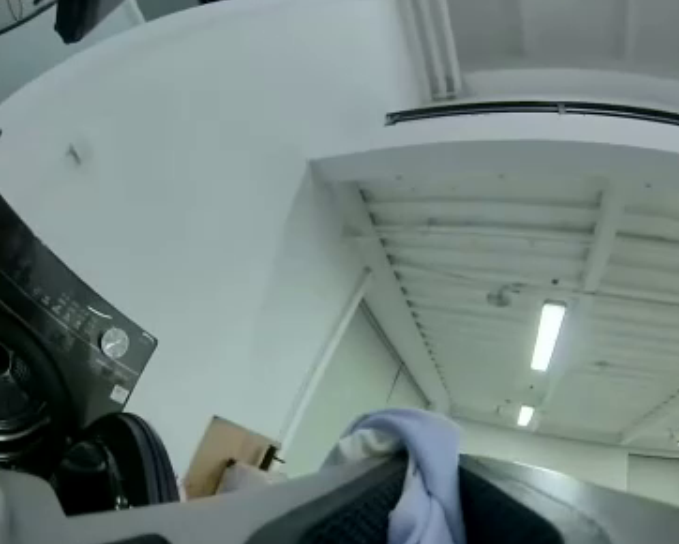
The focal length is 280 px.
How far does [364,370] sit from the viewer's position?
3217 millimetres

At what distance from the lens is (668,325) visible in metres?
1.431

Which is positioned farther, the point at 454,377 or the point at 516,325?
the point at 454,377

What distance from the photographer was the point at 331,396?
270.2 centimetres

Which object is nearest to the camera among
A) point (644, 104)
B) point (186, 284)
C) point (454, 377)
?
point (186, 284)

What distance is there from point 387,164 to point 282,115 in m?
0.773

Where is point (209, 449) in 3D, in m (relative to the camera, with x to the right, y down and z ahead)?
(-0.827, 0.978, 1.496)

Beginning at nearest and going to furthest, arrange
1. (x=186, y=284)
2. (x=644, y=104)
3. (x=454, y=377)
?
(x=186, y=284) < (x=644, y=104) < (x=454, y=377)

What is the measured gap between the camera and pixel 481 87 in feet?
10.219

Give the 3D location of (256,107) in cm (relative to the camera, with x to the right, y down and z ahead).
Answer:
(-54.6, -99.2, 172.0)

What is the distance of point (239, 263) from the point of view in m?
1.742

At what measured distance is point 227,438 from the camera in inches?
62.82

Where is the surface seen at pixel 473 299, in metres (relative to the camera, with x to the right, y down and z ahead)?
(1.370, 0.258, 2.688)

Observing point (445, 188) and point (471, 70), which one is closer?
point (445, 188)

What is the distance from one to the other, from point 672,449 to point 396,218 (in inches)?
280.11

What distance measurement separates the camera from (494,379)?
3787 mm

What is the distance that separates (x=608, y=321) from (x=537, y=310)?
747 mm

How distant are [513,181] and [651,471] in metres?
6.714

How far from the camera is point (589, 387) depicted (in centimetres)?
267.3

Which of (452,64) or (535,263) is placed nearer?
(535,263)

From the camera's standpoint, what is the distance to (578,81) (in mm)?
2310

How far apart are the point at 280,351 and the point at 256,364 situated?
214 mm

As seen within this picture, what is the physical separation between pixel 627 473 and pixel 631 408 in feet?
7.307
